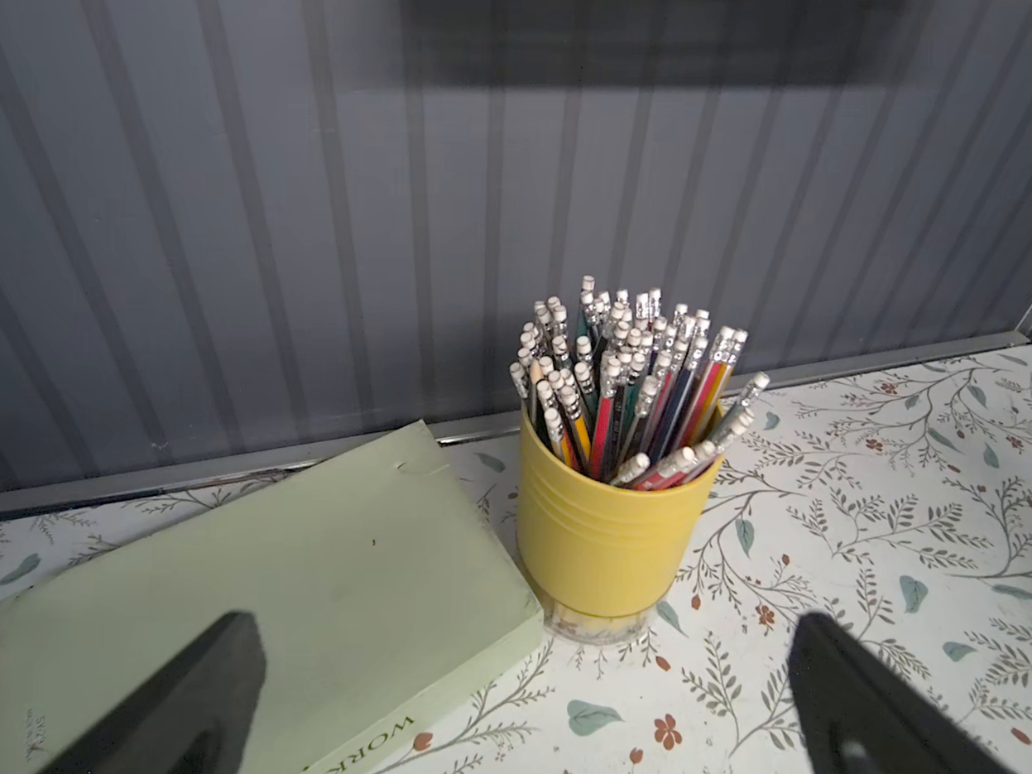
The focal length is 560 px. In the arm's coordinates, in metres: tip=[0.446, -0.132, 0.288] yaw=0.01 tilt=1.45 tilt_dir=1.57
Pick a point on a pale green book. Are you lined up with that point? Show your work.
Pale green book: pixel (366, 564)
Spot straight below the gripper: below the picture
Error right in the picture ≈ -0.083 m
Error up in the picture ≈ 0.166 m
Picture right, in the arm's axes = (cos(yaw), sin(yaw)) = (cos(0.01), sin(0.01)) = (1.000, 0.010)
Picture up, in the arm's axes = (-sin(yaw), cos(yaw)) = (-0.010, 1.000)
Move = error right × picture right + error up × picture up = -0.083 × (1.000, 0.010) + 0.166 × (-0.010, 1.000) = (-0.085, 0.165) m
New position = tip + move = (0.446, -0.132) + (-0.085, 0.165) = (0.361, 0.033) m
Length of the move = √((-0.085)² + 0.165²) = 0.186 m
Lined up (within 0.02 m)? 0.186 ≥ 0.02, so no
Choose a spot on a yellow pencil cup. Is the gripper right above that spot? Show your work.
Yellow pencil cup: pixel (602, 540)
Spot straight below the gripper: below the picture
Error right in the picture ≈ 0.053 m
Error up in the picture ≈ 0.132 m
Picture right, in the arm's axes = (cos(yaw), sin(yaw)) = (cos(0.01), sin(0.01)) = (1.000, 0.010)
Picture up, in the arm's axes = (-sin(yaw), cos(yaw)) = (-0.010, 1.000)
Move = error right × picture right + error up × picture up = 0.053 × (1.000, 0.010) + 0.132 × (-0.010, 1.000) = (0.052, 0.133) m
New position = tip + move = (0.446, -0.132) + (0.052, 0.133) = (0.498, 0.001) m
Length of the move = √(0.052² + 0.133²) = 0.143 m
Lined up (within 0.02 m)? 0.143 ≥ 0.02, so no
